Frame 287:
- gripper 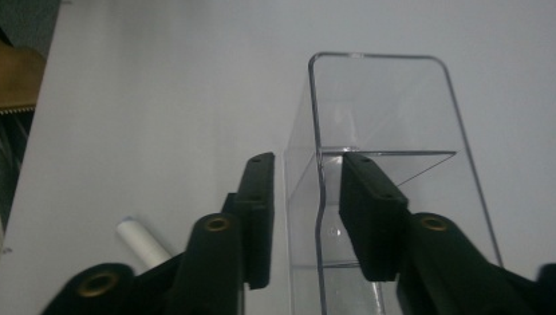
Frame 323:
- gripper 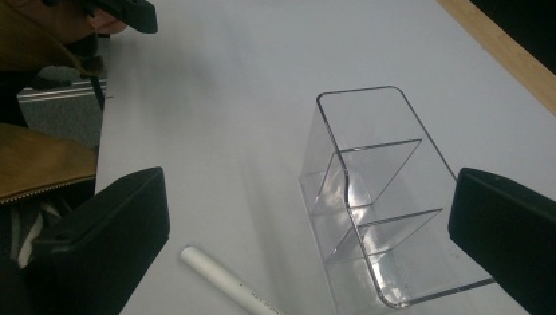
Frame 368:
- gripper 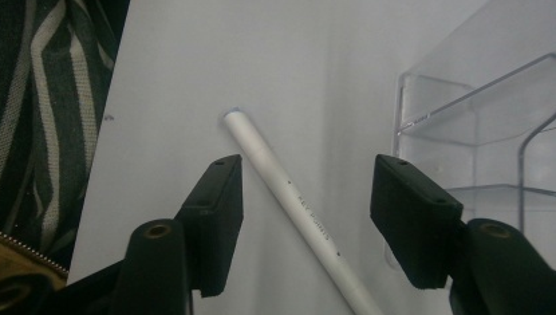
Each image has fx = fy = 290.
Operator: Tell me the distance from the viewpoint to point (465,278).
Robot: It's 6.5 cm away.
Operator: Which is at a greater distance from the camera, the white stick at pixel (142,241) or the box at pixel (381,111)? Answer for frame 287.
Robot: The box sits farther back.
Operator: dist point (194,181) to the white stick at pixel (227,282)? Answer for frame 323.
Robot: approx 9.5 cm
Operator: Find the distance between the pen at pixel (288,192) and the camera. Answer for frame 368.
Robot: It's 16.2 cm away.
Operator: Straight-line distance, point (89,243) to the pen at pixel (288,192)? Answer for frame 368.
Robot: Estimated: 10.9 cm.
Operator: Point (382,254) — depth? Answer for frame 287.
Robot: 7.7 cm, roughly.
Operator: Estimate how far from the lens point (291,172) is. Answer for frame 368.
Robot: It's roughly 17.4 cm from the lens.
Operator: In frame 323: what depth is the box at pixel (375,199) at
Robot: Roughly 26.1 cm from the viewpoint.
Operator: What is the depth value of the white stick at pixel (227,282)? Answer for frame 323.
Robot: 20.8 cm, roughly.
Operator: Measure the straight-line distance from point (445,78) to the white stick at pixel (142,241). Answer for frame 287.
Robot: It comes to 26.8 cm.
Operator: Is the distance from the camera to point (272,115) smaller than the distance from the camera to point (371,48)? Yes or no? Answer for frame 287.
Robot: Yes
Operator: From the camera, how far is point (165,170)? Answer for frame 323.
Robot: 26.6 cm or so.
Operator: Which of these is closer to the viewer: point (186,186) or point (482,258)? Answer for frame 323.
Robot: That would be point (482,258).
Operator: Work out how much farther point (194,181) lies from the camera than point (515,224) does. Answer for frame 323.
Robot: Something like 19.1 cm.
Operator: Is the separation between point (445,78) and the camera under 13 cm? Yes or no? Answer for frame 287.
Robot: No
